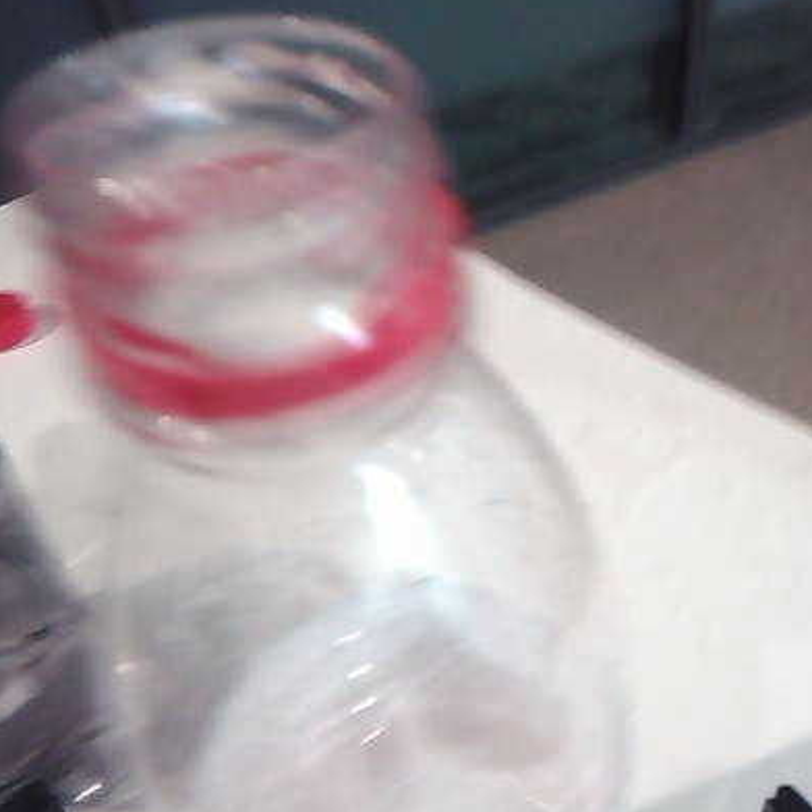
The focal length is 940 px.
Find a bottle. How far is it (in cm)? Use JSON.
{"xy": [365, 668], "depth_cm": 29.5}
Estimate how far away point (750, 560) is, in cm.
32.0
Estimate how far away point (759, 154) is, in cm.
184.1
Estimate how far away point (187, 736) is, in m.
0.283
